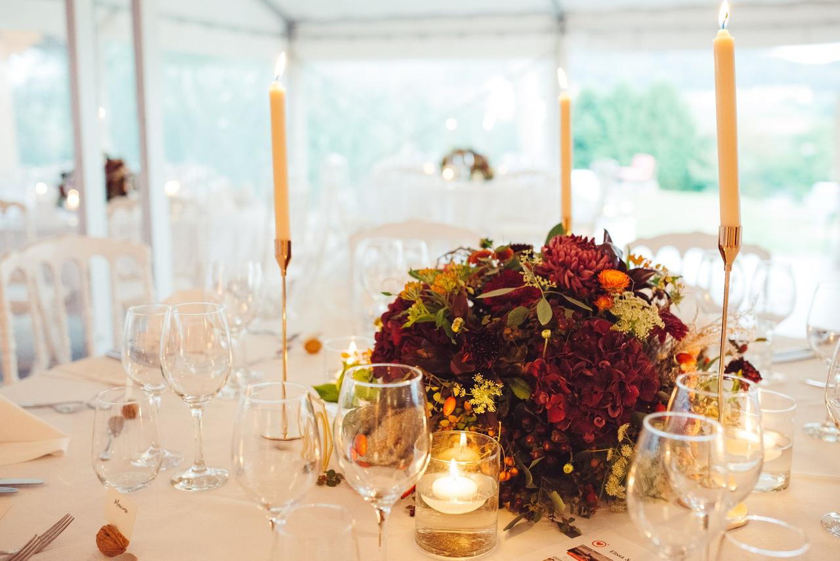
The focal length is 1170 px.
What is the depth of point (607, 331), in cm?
108.9
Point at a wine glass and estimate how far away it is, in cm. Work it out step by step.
Pixel: (195, 374)
Edges: (194, 302), (199, 489)
Apparent span = √((199 - 194)² + (489 - 302)²) = 187 px
Actual span ≈ 18.7 cm
Distance = focal length × actual span / apparent span = 1170 × 18.7 / 187 = 117.0 cm
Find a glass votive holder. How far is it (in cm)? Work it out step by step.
Pixel: (776, 440)
Edges: (774, 491), (777, 392)
Apparent span = √((777 - 774)² + (491 - 392)²) = 99 px
Actual span ≈ 9.8 cm
Distance = focal length × actual span / apparent span = 1170 × 9.8 / 99 = 115.8 cm
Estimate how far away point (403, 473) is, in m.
0.95
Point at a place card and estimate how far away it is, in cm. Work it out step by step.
Pixel: (120, 512)
Edges: (110, 487), (130, 539)
Apparent span = √((130 - 110)² + (539 - 487)²) = 56 px
Actual span ≈ 5.1 cm
Distance = focal length × actual span / apparent span = 1170 × 5.1 / 56 = 106.6 cm
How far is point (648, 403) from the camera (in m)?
1.12
